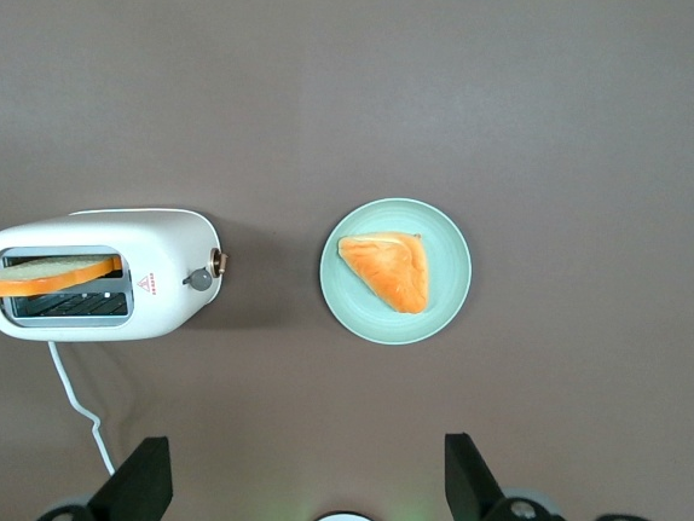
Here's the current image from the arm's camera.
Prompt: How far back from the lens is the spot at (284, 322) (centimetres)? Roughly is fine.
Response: 65

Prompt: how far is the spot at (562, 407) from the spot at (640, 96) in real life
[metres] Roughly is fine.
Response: 0.43

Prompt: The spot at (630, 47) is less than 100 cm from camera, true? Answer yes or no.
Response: Yes

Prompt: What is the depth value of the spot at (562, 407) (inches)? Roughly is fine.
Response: 26

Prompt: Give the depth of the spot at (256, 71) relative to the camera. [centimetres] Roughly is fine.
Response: 59

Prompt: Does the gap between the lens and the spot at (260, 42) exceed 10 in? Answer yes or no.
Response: Yes

